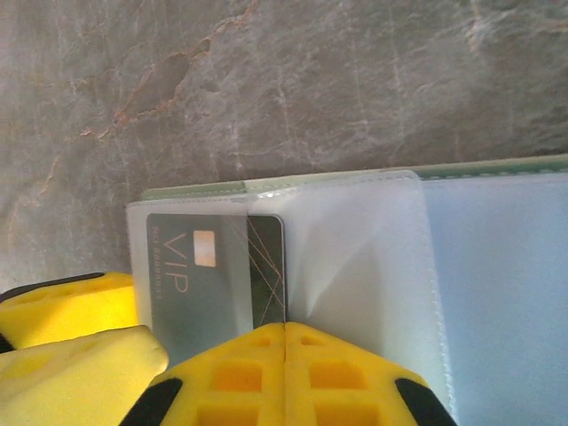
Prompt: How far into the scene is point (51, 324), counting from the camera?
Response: About 0.125 metres

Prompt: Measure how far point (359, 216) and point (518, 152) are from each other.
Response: About 0.034 metres

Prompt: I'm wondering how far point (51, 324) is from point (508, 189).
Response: About 0.148 metres

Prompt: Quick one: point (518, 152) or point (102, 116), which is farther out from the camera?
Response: Point (102, 116)

